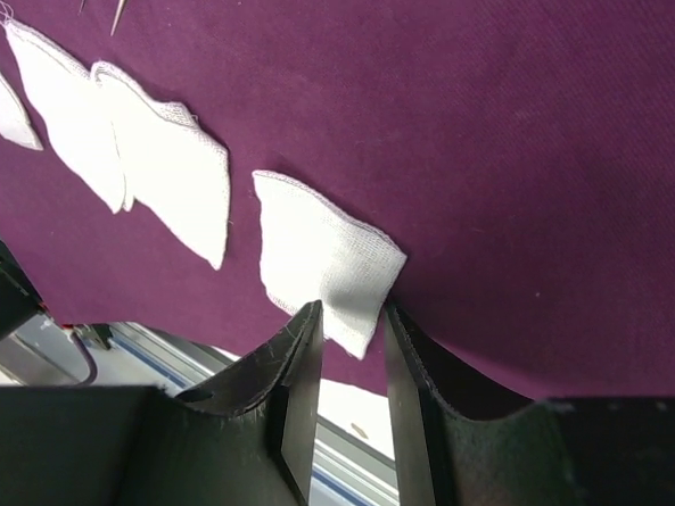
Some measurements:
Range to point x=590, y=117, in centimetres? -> About 7.6 centimetres
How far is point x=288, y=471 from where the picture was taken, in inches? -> About 3.1 inches
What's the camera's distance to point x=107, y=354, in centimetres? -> About 44.6 centimetres
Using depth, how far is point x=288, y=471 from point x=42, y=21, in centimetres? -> About 16.1 centimetres
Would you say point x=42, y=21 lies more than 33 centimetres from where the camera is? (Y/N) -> N
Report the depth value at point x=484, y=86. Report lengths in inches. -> About 3.3 inches
